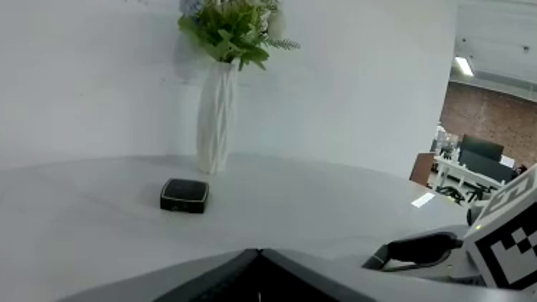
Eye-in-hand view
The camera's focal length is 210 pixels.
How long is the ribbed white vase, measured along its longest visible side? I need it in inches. Probably 8.1 inches.
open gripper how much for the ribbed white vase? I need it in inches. Something like 2.5 inches.
